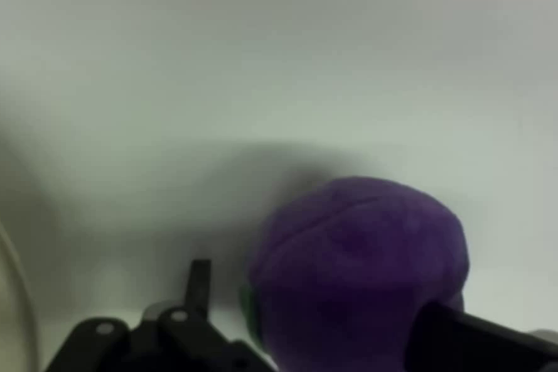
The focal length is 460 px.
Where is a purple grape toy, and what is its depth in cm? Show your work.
Position in the image: (363, 250)
Endpoints: (249, 269), (462, 303)
Span in pixels = √((462 − 249)² + (303 − 269)²) = 216 px
Physical span ≈ 6.4 cm
Distance from the camera = focal length × physical span ÷ span in pixels = 460 × 6.4 ÷ 216 = 13.6 cm
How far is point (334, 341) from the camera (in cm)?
13.3
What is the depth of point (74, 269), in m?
0.16
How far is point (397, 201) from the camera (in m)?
0.14
